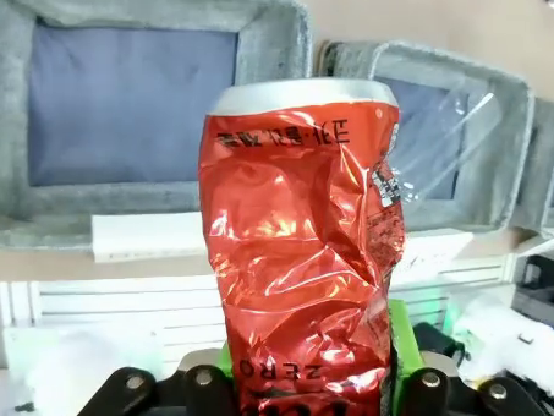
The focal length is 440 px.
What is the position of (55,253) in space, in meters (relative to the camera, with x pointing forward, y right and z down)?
(0.417, -0.228, 0.046)

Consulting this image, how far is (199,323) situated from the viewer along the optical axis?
0.646m

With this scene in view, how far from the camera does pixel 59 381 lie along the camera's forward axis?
52.2 cm

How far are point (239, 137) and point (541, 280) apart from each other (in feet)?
7.952

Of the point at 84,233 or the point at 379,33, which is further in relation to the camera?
the point at 379,33

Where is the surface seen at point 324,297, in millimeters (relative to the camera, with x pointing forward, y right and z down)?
(104, 11, 21)

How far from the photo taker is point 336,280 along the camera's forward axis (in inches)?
4.09

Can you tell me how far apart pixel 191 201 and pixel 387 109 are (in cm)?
36.5

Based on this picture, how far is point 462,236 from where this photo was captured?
0.537 metres

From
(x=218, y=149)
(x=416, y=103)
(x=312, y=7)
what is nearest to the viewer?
(x=218, y=149)

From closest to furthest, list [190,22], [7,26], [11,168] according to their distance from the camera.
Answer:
[7,26]
[11,168]
[190,22]

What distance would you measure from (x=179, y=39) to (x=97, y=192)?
0.571 feet

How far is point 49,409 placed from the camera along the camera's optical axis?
1.659 feet

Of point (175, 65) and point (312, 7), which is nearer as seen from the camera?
point (175, 65)

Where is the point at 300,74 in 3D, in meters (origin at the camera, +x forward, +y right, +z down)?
(0.383, 0.020, -0.119)

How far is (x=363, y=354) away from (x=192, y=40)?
397 millimetres

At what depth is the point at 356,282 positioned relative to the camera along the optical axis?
104 millimetres

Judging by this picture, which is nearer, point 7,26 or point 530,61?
point 7,26

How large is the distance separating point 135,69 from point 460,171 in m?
0.462

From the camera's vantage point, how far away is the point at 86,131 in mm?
406

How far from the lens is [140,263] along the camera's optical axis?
0.452 metres

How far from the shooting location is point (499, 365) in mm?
807

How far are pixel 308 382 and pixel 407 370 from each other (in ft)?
0.085
